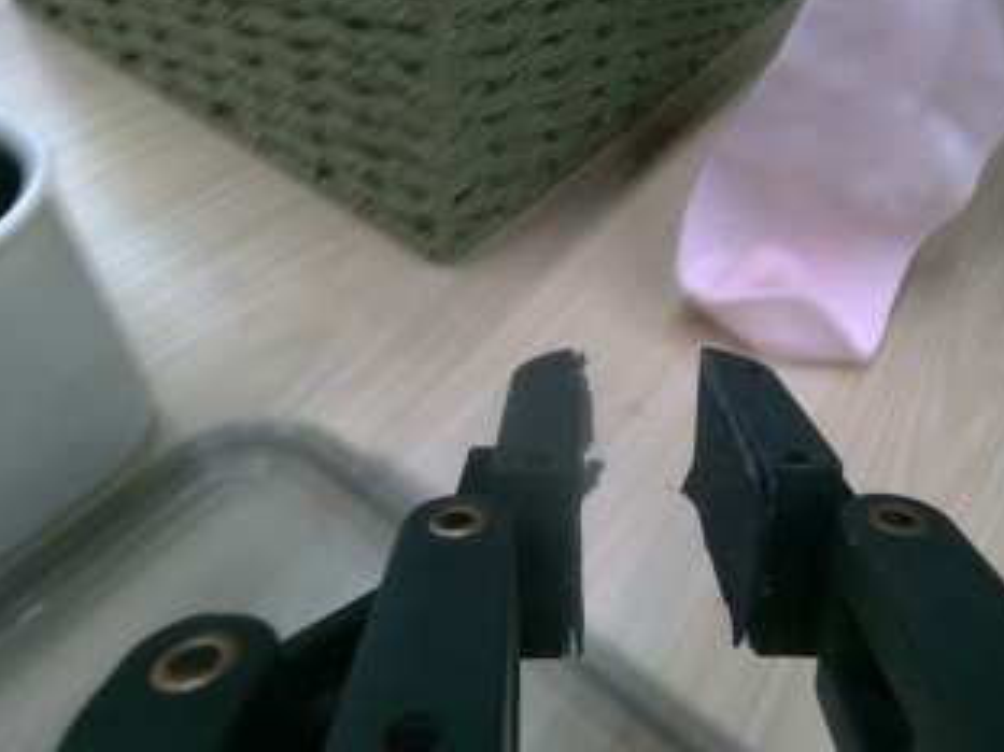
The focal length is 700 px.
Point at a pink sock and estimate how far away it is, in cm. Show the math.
Position in the image: (882, 108)
Edges: (757, 90), (956, 210)
Apparent size = √((956 - 757)² + (210 - 90)²) = 232 px
Real size ≈ 7.1 cm
Depth = focal length · real size / apparent size = 700 · 7.1 / 232 = 21.4 cm
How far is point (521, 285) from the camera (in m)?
0.228
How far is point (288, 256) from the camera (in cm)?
22.5
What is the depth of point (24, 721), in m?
0.138
